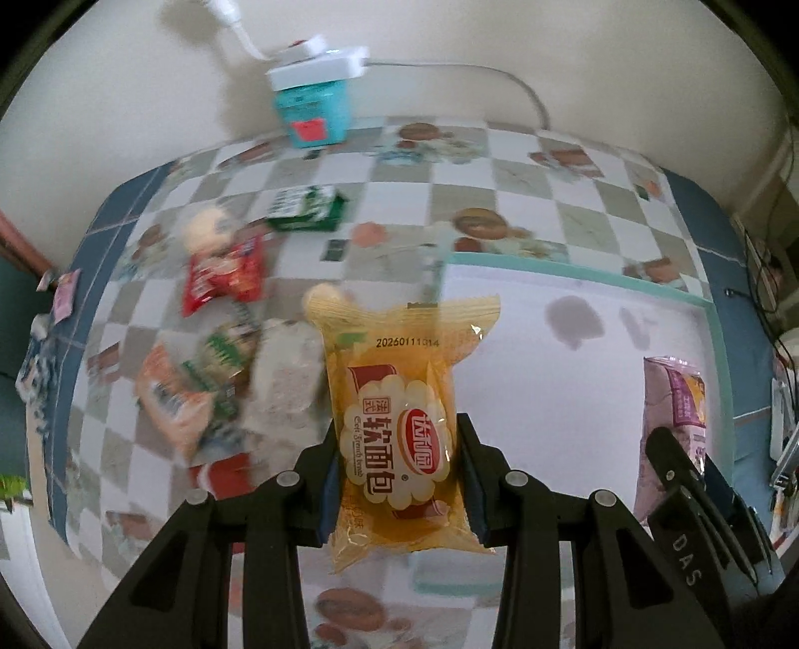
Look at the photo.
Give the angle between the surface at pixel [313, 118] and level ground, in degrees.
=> 82 deg
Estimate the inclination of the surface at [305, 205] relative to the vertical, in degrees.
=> 85 deg
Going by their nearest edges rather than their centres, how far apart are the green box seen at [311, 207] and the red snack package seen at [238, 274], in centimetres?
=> 1.7 cm
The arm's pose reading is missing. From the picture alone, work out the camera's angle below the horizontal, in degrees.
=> 66 deg
